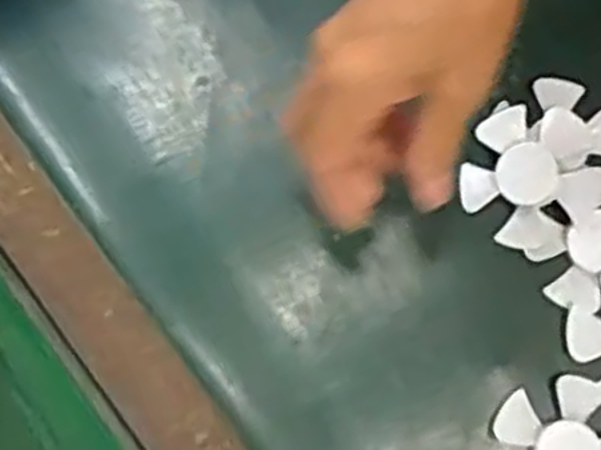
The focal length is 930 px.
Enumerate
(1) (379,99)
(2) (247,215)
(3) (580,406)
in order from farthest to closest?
1. (2) (247,215)
2. (3) (580,406)
3. (1) (379,99)

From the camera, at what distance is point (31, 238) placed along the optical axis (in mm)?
481

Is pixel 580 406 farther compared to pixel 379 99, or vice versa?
pixel 580 406

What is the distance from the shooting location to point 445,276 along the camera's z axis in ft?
1.560

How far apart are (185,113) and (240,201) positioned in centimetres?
5.6

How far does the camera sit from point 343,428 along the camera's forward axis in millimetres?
460

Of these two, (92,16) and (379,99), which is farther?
(92,16)

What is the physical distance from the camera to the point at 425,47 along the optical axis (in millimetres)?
339

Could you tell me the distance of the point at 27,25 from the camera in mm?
506

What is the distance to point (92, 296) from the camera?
1.551ft

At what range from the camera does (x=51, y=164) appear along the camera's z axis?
49.4cm

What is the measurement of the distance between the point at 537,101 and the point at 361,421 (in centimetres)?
18.5

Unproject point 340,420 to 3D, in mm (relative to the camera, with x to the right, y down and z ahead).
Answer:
(20, 96, 461)

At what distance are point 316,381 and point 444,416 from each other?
65 millimetres

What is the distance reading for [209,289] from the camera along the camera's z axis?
48.1cm

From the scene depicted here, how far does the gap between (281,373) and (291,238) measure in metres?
0.070

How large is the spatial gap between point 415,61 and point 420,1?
0.073 ft

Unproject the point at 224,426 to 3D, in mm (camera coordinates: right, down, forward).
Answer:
(-36, 98, 460)

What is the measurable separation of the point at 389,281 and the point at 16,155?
20.4 centimetres

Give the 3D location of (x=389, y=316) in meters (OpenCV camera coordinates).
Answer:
(0.045, 0.046, 0.475)

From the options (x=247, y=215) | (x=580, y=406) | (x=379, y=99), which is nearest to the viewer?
(x=379, y=99)

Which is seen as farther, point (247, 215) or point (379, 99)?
point (247, 215)

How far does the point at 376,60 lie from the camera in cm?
34.2
